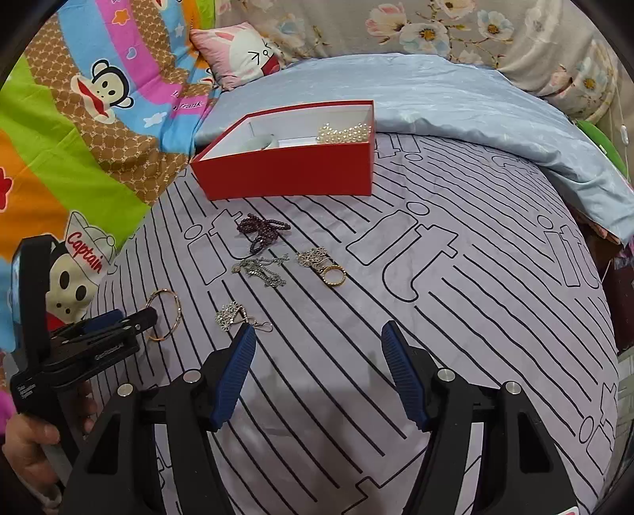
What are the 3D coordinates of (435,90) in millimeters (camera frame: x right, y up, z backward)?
(288, 431, -436)

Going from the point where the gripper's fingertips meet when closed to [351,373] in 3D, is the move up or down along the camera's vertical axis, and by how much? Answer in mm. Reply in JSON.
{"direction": "down", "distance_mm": 38}

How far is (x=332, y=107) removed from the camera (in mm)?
339

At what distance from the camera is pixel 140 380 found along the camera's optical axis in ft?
0.566

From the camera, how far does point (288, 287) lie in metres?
0.211

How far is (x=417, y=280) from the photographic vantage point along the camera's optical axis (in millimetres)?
193

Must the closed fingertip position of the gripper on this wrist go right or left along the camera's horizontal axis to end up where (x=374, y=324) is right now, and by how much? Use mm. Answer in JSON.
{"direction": "right", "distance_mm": 41}

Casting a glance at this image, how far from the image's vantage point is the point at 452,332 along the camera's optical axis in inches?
6.33

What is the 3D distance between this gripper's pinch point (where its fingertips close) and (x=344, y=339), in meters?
0.053

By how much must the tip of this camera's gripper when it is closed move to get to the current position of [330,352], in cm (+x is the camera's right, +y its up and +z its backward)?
(0.8, -2.6, -4.3)

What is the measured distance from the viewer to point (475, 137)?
0.997 feet

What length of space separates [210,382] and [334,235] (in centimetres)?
18.6

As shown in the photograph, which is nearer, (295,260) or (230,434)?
(230,434)

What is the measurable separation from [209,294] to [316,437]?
0.159 metres

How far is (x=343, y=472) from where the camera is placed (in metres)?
0.117

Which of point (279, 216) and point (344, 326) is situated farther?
point (279, 216)

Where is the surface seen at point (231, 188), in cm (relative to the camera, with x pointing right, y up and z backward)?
(-11.1, 10.1, -29.2)

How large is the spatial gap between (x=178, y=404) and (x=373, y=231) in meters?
0.212

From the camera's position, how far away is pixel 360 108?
32.9 centimetres

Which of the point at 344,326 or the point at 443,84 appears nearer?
the point at 344,326

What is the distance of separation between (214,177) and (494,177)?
1.239 feet

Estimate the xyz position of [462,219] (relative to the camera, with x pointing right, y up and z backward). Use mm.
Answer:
(151, 49, -222)

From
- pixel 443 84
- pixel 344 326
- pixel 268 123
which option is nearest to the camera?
pixel 344 326

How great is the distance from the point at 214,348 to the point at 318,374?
9.1cm

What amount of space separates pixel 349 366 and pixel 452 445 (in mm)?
122

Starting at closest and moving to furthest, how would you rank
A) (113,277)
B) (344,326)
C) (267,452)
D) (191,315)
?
(267,452)
(344,326)
(191,315)
(113,277)

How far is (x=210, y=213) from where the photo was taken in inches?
11.65
